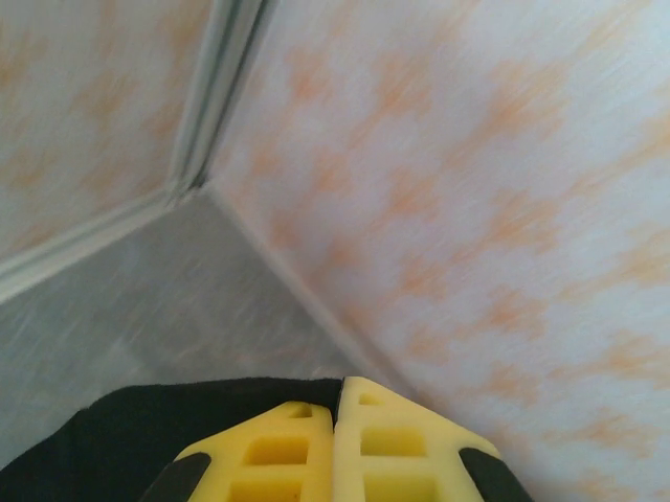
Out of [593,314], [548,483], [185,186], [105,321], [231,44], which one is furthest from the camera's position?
[185,186]

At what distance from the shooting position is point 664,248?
270mm

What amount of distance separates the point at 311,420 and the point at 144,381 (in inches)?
15.60

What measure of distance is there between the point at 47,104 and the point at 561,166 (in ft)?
1.247

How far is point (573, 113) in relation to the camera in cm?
26.2

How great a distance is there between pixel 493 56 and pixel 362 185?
16.5 centimetres

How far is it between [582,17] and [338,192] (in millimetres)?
248

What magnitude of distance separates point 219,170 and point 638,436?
525 mm

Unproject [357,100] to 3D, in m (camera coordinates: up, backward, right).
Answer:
(0.132, -0.357, 0.024)

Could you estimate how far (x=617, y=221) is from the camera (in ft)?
0.916

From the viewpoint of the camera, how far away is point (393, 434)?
0.070 meters

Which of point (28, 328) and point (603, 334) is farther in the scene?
point (28, 328)

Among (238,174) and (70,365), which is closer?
(70,365)

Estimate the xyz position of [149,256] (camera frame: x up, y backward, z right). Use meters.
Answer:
(-0.005, -0.466, -0.205)

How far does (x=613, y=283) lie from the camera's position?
30.2cm

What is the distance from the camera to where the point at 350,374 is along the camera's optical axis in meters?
0.521

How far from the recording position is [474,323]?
1.331 ft

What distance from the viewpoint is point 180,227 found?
1.637 feet

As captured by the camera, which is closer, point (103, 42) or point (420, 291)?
point (103, 42)

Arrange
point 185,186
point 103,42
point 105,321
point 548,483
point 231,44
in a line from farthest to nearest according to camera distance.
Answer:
point 185,186
point 548,483
point 105,321
point 231,44
point 103,42

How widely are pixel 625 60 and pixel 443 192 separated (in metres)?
0.151

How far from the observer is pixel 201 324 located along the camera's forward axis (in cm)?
46.2

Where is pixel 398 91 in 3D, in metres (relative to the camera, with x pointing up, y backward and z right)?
(0.129, -0.329, 0.055)
